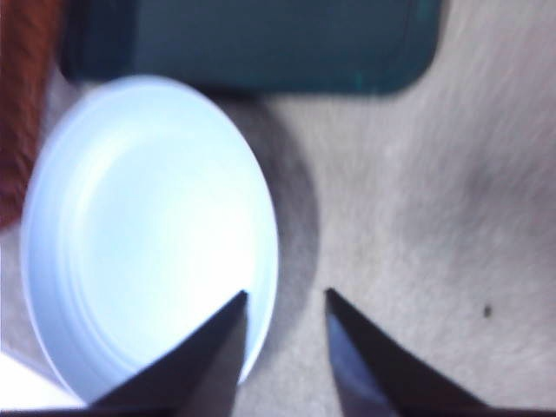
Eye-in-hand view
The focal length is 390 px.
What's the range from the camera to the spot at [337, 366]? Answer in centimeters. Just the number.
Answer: 10.5
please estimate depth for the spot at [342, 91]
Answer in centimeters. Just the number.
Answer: 19.1
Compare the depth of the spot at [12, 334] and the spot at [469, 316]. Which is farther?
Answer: spot at [12, 334]
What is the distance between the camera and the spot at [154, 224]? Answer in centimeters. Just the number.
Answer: 24.7
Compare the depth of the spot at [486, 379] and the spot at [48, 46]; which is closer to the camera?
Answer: spot at [486, 379]
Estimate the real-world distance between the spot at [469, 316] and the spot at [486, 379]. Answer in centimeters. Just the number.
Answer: 2.5
